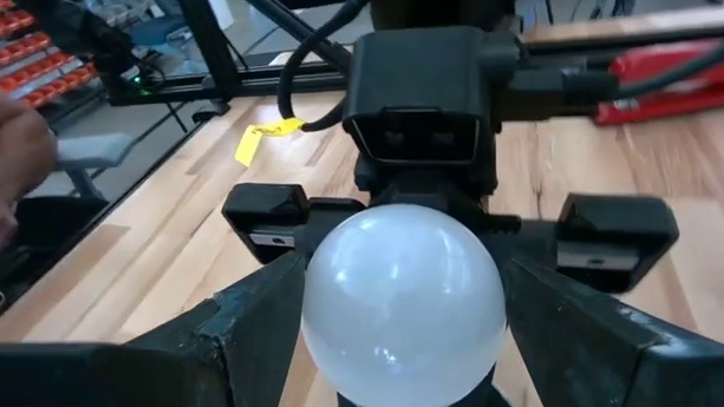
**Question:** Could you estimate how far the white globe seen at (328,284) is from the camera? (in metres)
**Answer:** 0.100 metres

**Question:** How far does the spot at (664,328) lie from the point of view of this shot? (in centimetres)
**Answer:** 6.4 centimetres

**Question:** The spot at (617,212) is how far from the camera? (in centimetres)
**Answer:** 14.3 centimetres

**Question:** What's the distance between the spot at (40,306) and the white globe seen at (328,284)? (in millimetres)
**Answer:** 337 millimetres

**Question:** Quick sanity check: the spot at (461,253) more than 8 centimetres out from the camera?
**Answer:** yes

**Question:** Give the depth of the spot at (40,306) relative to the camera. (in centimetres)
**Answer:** 31.3 centimetres

